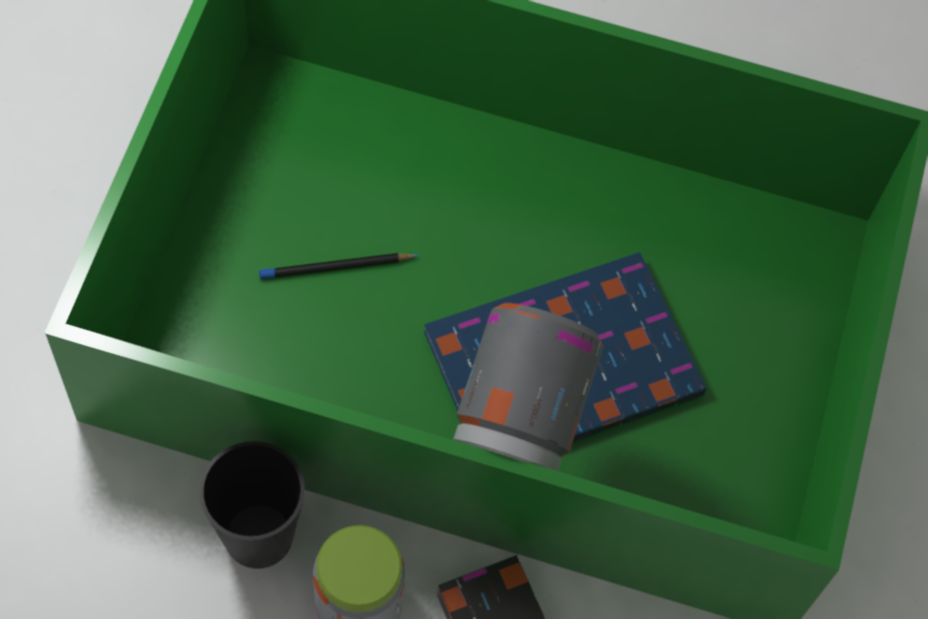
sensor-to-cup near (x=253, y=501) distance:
1.5 meters
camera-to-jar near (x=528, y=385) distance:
1.3 meters
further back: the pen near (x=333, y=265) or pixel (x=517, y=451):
The pen near (x=333, y=265)
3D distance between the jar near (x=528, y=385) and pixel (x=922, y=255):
0.5 meters
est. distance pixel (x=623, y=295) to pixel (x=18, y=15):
0.6 meters
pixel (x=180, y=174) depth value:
1.5 meters
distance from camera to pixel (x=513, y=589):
1.4 meters
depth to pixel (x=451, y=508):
1.4 meters
